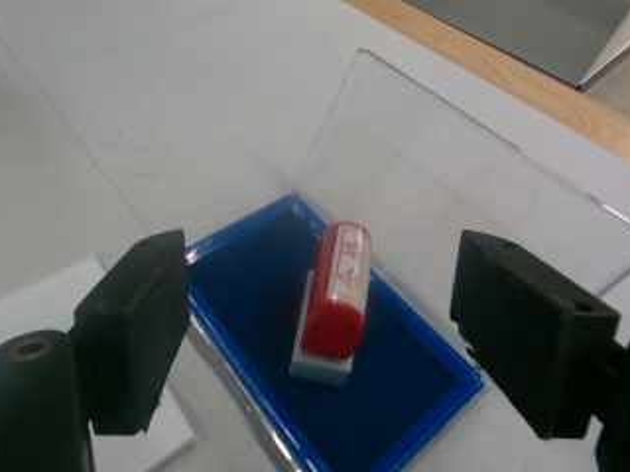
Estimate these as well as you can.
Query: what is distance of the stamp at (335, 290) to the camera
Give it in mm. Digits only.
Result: 147
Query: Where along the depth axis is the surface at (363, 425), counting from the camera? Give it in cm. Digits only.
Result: 16.8
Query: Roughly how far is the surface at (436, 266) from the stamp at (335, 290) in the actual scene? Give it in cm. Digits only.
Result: 10.9
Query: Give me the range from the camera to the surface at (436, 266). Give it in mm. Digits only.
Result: 239
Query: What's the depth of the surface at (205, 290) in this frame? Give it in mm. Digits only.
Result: 194
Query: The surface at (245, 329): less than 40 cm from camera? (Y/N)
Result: Y
